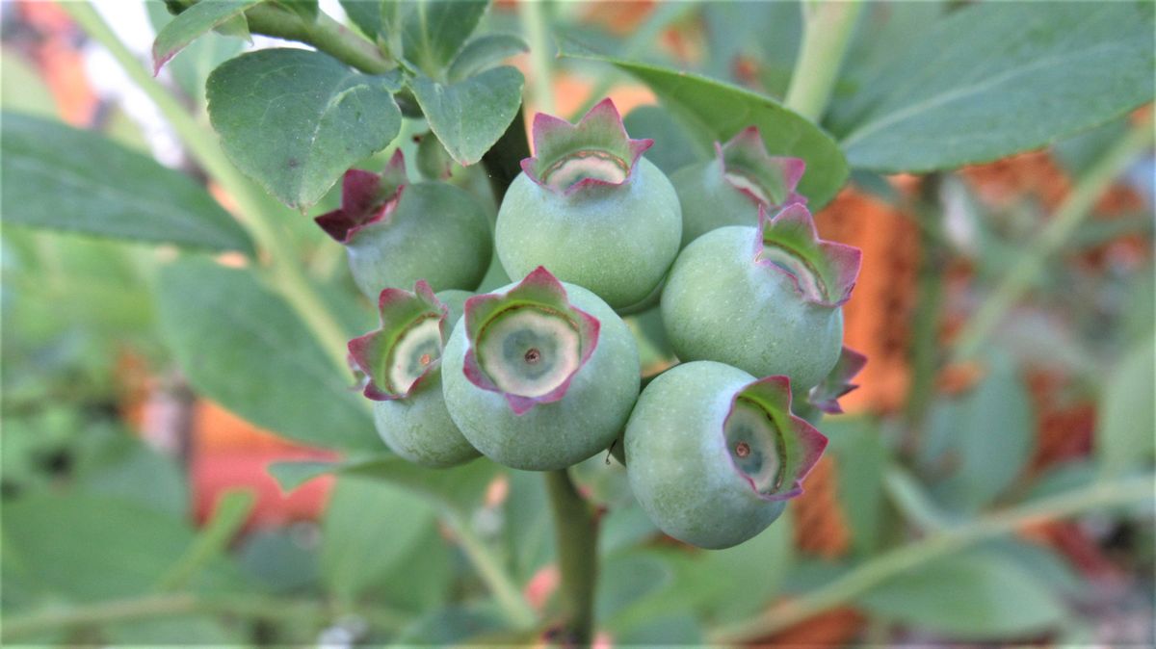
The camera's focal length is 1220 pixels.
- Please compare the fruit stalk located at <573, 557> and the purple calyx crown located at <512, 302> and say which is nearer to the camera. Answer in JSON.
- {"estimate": "purple calyx crown"}
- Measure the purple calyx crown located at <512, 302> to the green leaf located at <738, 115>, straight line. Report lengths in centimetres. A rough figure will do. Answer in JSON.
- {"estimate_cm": 3}
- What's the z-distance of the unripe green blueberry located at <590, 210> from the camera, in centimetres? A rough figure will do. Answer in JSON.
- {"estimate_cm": 8}
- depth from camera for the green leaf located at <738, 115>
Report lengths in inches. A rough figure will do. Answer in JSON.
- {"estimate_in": 4}
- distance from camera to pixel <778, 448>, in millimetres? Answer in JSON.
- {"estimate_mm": 76}
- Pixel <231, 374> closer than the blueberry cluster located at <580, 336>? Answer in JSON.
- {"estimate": false}
